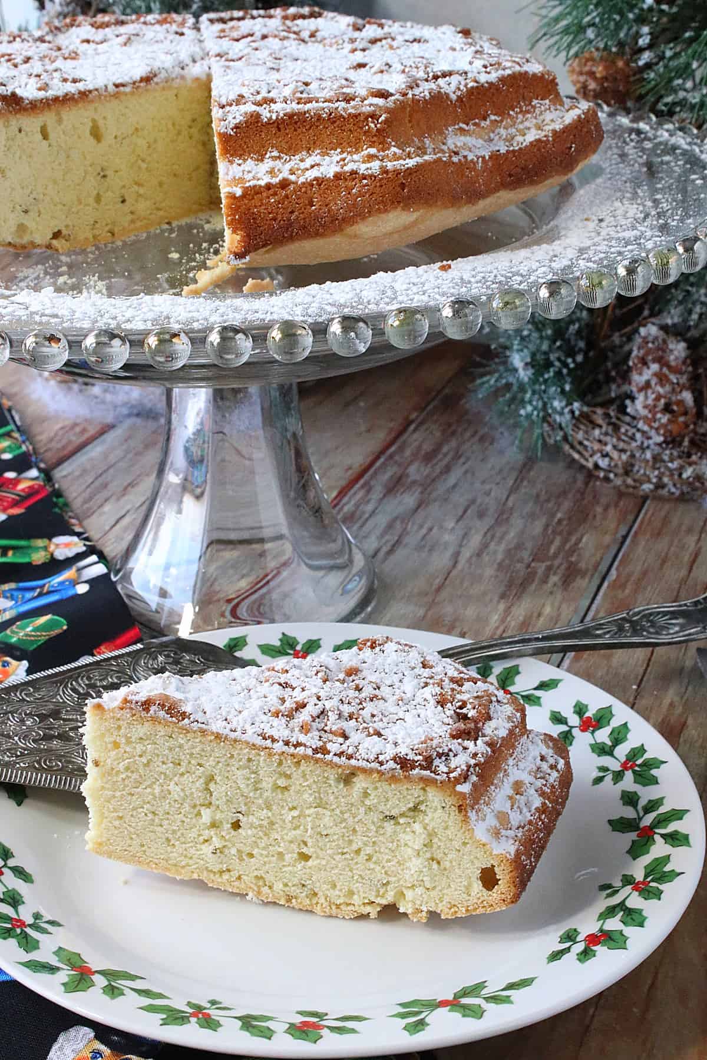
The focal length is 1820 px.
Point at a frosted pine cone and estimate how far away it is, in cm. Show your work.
Pixel: (661, 384)
Edge pixels: (652, 324), (670, 440)
Span in pixels = sqrt((670 - 652)**2 + (440 - 324)**2) = 117 px
Physical span ~ 4.4 cm
Distance from the camera = focal length * physical span / span in pixels = 1820 * 4.4 / 117 = 68.4 cm
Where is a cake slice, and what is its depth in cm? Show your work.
Pixel: (330, 781)
Edge pixels: (88, 768), (563, 798)
Span in pixels = sqrt((563 - 88)**2 + (798 - 768)**2) = 476 px
Physical span ~ 12.4 cm
Distance from the camera = focal length * physical span / span in pixels = 1820 * 12.4 / 476 = 47.4 cm
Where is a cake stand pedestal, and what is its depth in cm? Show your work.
Pixel: (240, 520)
Edge pixels: (210, 389), (263, 620)
Span in pixels = sqrt((263 - 210)**2 + (620 - 389)**2) = 237 px
Physical span ~ 8.3 cm
Distance from the camera = focal length * physical span / span in pixels = 1820 * 8.3 / 237 = 63.7 cm
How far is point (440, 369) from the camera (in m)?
0.822
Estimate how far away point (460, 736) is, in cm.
46.5
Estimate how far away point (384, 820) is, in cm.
46.3
